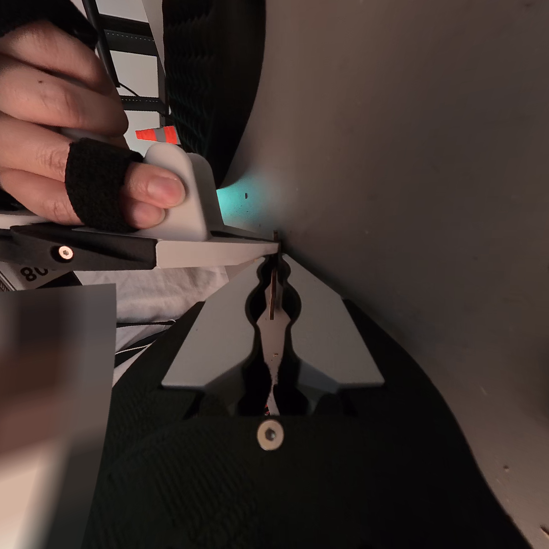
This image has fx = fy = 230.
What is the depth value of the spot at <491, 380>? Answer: ~6.7 cm
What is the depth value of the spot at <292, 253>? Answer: ~14.6 cm
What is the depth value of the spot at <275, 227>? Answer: ~15.4 cm
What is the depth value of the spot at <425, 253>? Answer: ~7.3 cm
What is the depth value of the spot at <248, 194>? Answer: ~17.8 cm
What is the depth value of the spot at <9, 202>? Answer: ~11.1 cm
